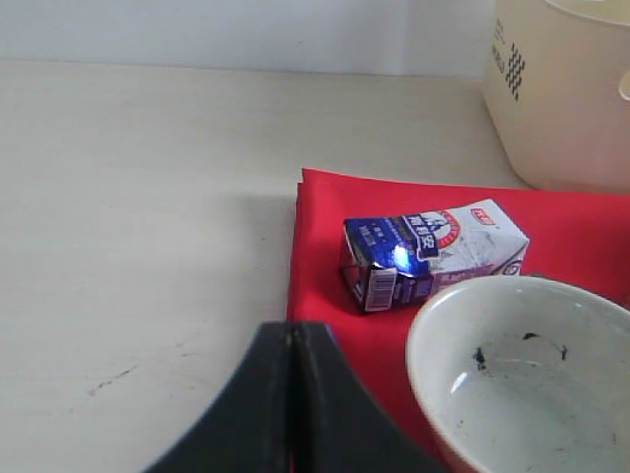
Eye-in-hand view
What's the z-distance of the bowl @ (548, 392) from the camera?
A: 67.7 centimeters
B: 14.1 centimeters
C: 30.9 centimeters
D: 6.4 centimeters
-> C: 30.9 centimeters
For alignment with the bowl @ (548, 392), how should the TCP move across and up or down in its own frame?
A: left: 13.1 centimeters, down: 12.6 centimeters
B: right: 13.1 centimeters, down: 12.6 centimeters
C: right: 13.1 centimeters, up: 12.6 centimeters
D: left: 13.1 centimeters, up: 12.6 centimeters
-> B: right: 13.1 centimeters, down: 12.6 centimeters
